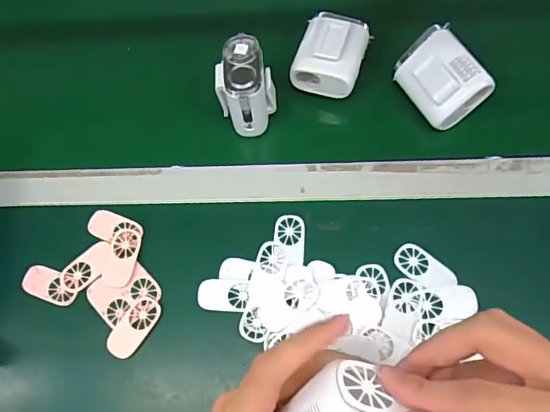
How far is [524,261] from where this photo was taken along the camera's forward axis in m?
0.445

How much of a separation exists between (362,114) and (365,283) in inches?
8.28

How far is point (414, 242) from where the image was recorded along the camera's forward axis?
0.460 metres

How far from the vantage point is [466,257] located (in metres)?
0.454

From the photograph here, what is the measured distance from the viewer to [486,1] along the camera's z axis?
896 millimetres

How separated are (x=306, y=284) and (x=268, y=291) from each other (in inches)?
1.43

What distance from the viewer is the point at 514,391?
211mm

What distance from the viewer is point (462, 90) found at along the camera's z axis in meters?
0.463

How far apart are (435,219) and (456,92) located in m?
0.124

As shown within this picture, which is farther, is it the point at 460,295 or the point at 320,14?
the point at 320,14

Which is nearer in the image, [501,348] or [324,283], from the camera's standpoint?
[501,348]

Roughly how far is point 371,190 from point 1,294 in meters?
0.387

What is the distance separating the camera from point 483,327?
0.239 metres

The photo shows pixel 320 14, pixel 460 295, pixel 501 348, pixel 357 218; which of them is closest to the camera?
pixel 501 348

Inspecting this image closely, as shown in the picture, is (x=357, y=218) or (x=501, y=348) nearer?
(x=501, y=348)

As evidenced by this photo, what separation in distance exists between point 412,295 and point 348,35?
0.889 ft

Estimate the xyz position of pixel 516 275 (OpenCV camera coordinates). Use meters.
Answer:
(0.220, 0.063, 0.443)

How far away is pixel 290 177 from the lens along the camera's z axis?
489 mm

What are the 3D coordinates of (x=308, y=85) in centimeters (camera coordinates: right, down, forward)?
(3.6, -13.0, 51.4)

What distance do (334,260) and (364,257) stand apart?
28 millimetres

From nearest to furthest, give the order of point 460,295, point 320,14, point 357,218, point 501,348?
point 501,348, point 460,295, point 357,218, point 320,14

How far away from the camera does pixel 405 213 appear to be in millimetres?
471

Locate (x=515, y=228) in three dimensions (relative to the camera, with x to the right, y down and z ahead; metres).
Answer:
(0.225, 0.021, 0.453)
